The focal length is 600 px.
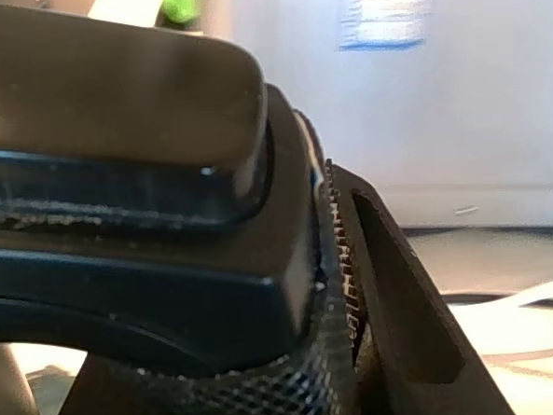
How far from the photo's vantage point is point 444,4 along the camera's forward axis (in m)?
0.376

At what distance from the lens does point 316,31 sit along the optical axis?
0.372 meters

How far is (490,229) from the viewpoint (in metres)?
0.507

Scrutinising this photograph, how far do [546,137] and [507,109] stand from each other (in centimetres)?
4.5

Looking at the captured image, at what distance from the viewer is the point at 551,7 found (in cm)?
39.0

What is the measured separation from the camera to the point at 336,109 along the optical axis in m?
0.408

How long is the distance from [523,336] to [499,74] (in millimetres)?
181

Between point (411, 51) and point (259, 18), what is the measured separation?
0.100 m

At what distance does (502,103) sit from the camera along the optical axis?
0.428 meters

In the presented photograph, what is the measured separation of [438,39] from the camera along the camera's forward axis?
0.389 metres

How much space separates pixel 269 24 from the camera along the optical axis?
36.5 centimetres

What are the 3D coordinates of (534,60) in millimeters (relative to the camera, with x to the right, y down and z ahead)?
(168, -96, 412)

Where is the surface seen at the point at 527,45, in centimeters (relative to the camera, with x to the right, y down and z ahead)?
(16.0, -10.4, 40.4)

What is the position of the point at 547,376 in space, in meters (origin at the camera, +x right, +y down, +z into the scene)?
(0.178, 0.112, 0.414)

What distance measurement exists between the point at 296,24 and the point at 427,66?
93 mm

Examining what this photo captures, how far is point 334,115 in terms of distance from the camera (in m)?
0.410
